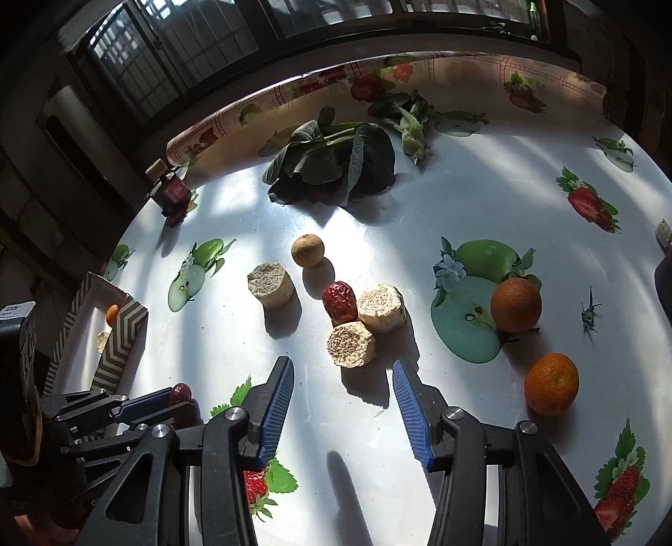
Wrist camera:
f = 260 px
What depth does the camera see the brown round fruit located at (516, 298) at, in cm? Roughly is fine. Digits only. 11
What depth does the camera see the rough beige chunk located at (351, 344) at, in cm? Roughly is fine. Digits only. 14
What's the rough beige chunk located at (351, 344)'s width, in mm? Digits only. 27
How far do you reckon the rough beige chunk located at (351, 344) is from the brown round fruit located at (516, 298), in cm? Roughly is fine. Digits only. 9
